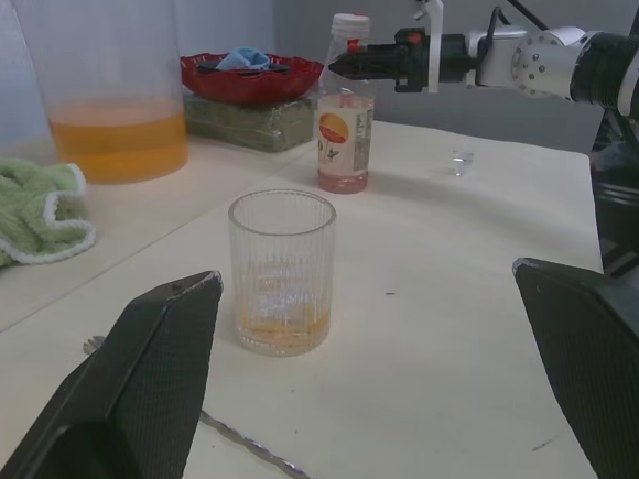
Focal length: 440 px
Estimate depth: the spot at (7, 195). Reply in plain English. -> The distance from the camera to the spot at (7, 195) is 0.371 m.
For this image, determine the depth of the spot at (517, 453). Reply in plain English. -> The distance between the lens and the spot at (517, 453) is 0.230 m.
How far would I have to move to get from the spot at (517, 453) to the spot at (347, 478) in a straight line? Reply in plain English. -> As the crow flies, the spot at (517, 453) to the spot at (347, 478) is 0.093 m.
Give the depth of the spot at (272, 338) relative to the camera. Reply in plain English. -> The estimated depth of the spot at (272, 338) from the camera is 0.286 m.
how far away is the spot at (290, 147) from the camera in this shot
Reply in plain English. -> Along the camera's viewing axis, the spot at (290, 147) is 0.661 m out.
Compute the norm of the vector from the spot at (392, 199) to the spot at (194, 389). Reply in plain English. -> The spot at (194, 389) lies at a distance from the spot at (392, 199) of about 0.460 m.
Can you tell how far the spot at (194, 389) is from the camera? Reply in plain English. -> In this image, the depth of the spot at (194, 389) is roughly 0.081 m.
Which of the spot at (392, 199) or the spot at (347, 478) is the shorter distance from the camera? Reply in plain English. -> The nearer to the camera, of the spot at (392, 199) and the spot at (347, 478), is the spot at (347, 478).
